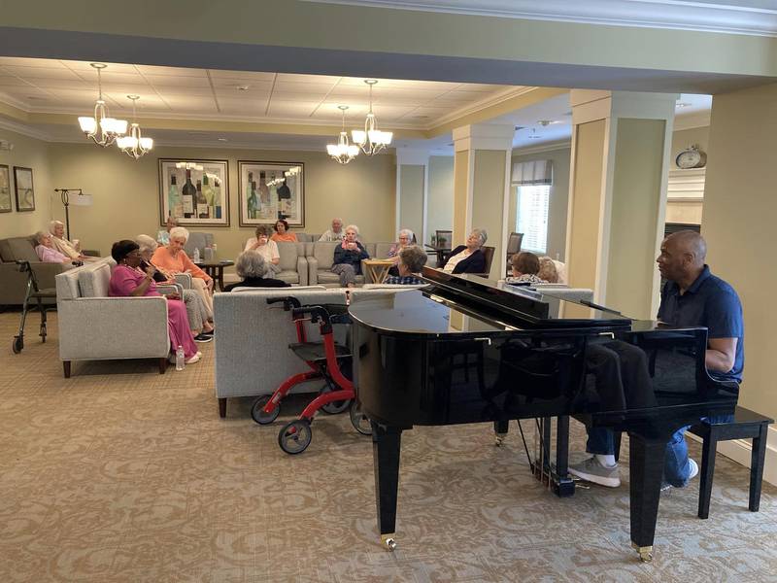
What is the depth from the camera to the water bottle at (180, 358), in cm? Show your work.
Edges: (180, 345), (180, 371)
Physical size parallel to the image plane ≈ 21.7 cm
Size in pixels = 371 − 345 = 26 px
Focal length ≈ 610 px
Distance = focal length × physical size ÷ size in pixels = 610 × 21.7 ÷ 26 = 509.1 cm
